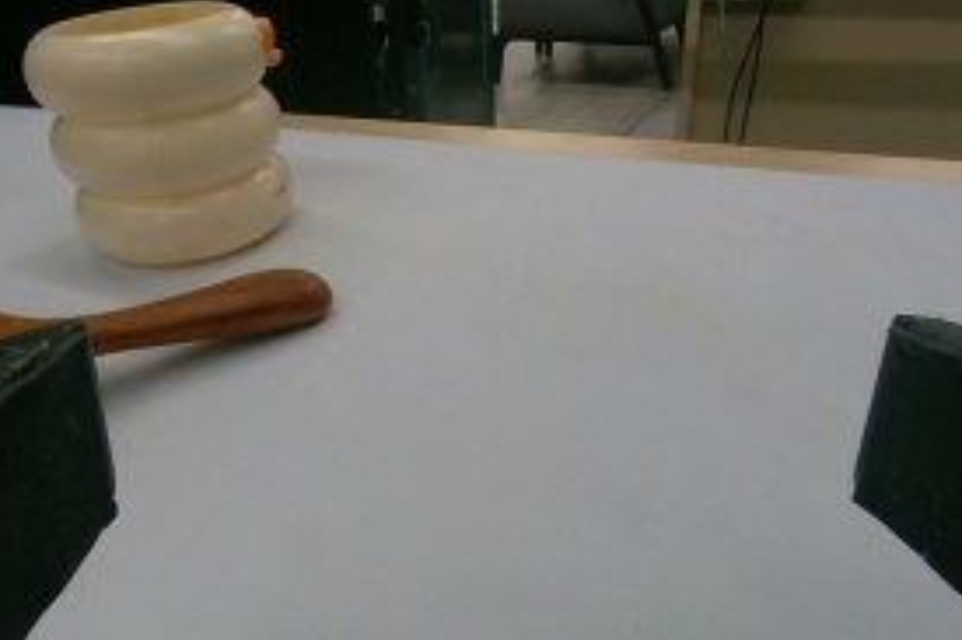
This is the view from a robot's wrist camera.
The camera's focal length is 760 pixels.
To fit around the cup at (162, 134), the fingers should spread 10 centimeters.
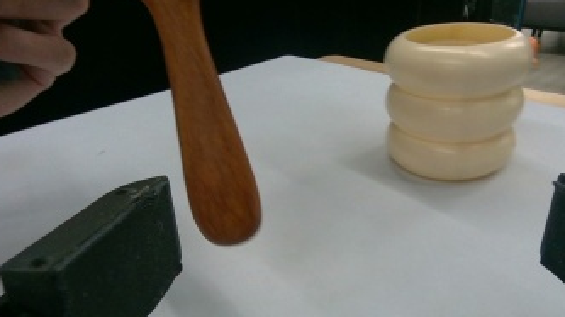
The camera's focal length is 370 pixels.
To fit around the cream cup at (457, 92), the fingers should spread 10 centimeters.
